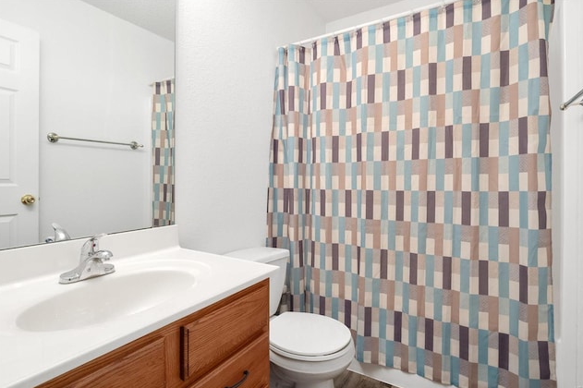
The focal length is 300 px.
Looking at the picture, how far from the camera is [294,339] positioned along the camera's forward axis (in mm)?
1361

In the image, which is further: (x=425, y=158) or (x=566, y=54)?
(x=425, y=158)

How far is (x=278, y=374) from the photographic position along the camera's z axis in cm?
134

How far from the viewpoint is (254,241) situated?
71.9 inches

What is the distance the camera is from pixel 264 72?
72.8 inches

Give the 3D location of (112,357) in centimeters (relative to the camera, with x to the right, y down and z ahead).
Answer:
(-35, 32, 59)

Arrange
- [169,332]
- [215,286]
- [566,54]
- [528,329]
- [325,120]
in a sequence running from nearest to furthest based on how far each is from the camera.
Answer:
[169,332] < [215,286] < [566,54] < [528,329] < [325,120]

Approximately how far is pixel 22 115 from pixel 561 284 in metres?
1.97

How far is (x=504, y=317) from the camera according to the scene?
54.0 inches

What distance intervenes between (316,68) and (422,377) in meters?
1.84

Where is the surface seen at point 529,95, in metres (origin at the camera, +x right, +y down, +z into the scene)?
(1.03, -0.43, 1.28)

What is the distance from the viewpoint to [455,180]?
4.75 feet

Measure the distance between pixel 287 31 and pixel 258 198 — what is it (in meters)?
1.18

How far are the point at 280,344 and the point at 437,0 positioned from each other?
236 cm

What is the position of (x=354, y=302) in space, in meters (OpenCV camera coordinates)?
(0.37, 0.63, 1.73)

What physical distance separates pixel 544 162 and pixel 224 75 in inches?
61.1

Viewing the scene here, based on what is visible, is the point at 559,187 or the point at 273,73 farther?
the point at 273,73

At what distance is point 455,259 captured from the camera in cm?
146

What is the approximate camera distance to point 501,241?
1366 millimetres

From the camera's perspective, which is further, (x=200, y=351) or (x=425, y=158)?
(x=425, y=158)

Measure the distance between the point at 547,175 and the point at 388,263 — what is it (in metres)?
0.80

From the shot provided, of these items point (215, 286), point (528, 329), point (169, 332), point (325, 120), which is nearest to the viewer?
point (169, 332)

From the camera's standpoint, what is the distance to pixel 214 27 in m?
1.52
